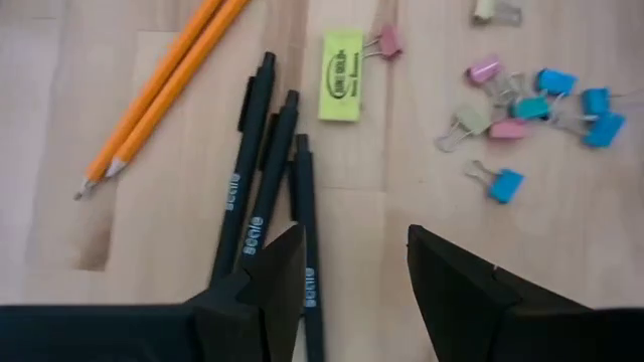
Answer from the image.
[request] Tell me how far into the scene the eraser at (340, 89) sits, measured from the camera.
[reply] 6.6 inches.
[request] What's the grasp width for the eraser at (340, 89)?
[reply] 0.8 inches.
[request] how big is the eraser at (340, 89) lengthwise
[reply] 1.9 inches.
[request] How far does the pencil at (184, 40) lie from the point of view of this shot?
[reply] 6.8 inches.
[request] how far apart the slim black pen at (300, 172) and the eraser at (340, 89)
[reply] 1.9 inches.
